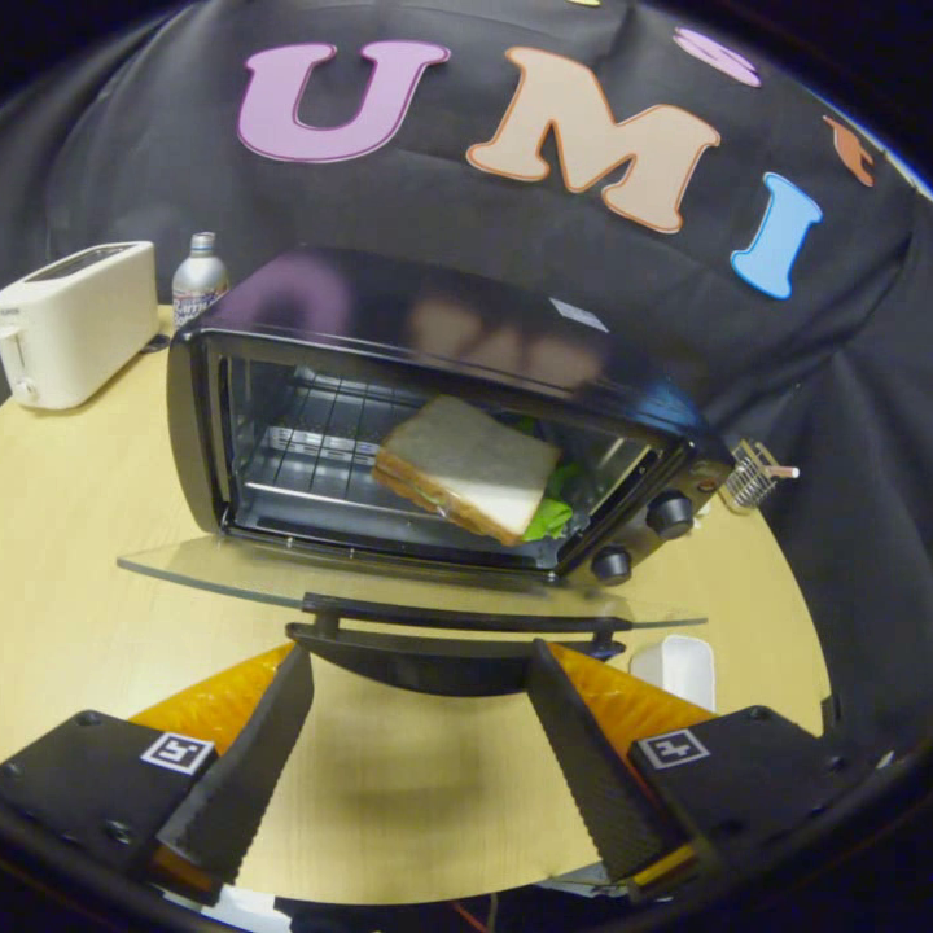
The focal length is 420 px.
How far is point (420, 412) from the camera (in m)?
0.30
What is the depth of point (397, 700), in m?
0.24
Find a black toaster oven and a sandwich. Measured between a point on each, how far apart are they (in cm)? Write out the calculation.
Black toaster oven: pixel (351, 334), depth ≈ 18.5 cm
Sandwich: pixel (461, 464), depth ≈ 27.2 cm
Difference across the image ≈ 8.7 cm
Depth difference = 27.2 − 18.5 = 8.7 cm
Distance = √(difference across the image² + depth difference²) = √(8.7² + 8.7²) = 12.3 cm
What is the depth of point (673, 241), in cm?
48.2
